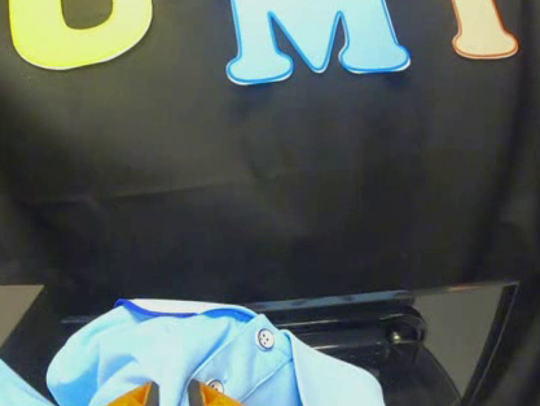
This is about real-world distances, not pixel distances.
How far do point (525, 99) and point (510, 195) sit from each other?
24.2cm

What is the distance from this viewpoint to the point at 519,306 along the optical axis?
0.943 m

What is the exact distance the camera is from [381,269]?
86.4 cm

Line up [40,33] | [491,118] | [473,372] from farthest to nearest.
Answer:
[491,118] > [40,33] > [473,372]

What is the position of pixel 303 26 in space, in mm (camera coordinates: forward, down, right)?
(705, -361, 74)

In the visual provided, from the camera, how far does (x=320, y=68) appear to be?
28.74 inches

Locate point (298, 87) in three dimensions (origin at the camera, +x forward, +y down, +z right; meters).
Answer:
(0.743, -0.238, 0.058)

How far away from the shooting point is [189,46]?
718mm

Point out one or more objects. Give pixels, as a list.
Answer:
- light blue polo shirt (237, 358)

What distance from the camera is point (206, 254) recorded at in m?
0.829

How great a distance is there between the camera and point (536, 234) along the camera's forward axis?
34.47 inches

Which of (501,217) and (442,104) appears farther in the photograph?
(501,217)

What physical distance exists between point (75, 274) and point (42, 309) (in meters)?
0.563

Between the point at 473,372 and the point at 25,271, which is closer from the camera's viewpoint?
the point at 473,372

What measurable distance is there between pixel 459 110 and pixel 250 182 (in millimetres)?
451

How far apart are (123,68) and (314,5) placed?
0.378m

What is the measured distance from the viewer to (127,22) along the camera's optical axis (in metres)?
0.702

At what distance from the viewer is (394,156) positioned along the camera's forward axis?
2.593 feet
